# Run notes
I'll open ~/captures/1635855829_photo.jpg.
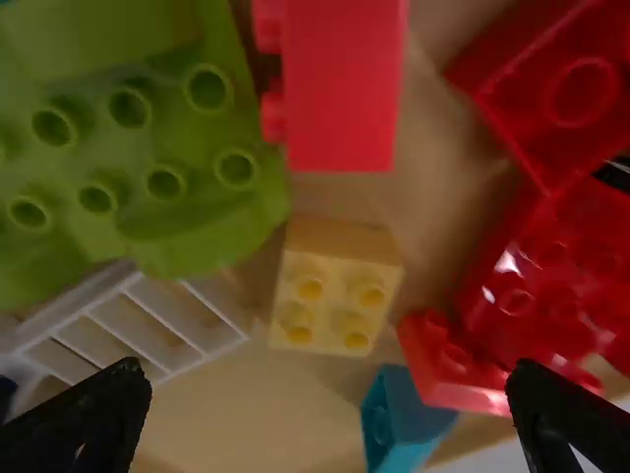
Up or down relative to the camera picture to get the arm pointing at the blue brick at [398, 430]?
down
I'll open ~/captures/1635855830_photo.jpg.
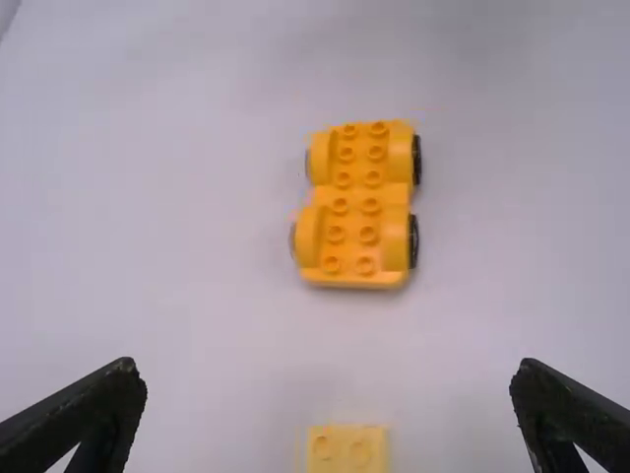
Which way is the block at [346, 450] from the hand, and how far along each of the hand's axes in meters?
right by 0.009, down by 0.069 and forward by 0.029
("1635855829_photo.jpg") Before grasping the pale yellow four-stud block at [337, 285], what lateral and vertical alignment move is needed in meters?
right by 0.003 and up by 0.016
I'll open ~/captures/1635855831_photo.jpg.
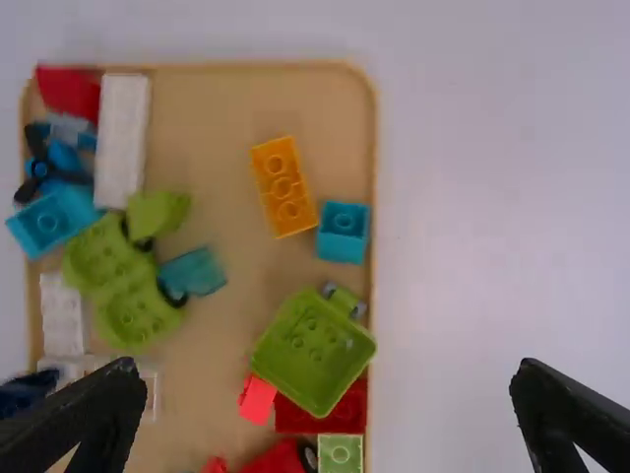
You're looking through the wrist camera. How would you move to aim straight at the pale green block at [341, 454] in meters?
right by 0.012 and down by 0.193
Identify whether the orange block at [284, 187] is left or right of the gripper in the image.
left
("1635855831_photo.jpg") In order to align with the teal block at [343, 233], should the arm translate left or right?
right
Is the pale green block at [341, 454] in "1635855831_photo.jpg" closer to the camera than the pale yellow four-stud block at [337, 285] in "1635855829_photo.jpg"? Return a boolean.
False
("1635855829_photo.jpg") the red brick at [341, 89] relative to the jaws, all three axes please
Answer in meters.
right by 0.003, up by 0.067 and forward by 0.002
